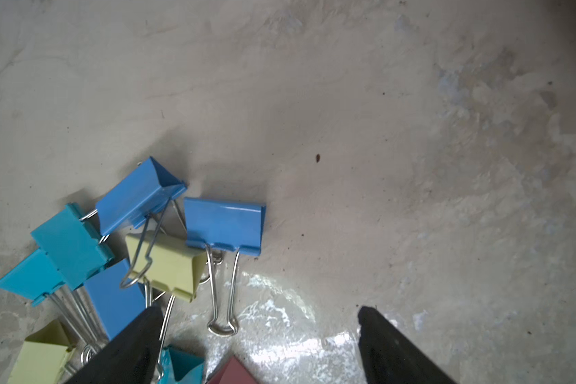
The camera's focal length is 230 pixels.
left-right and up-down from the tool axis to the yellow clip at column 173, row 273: 57 mm left, 24 mm down.
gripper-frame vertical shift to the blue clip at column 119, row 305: 53 mm down.
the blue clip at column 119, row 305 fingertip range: 125 mm.
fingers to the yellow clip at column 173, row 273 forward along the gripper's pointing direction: 49 mm.
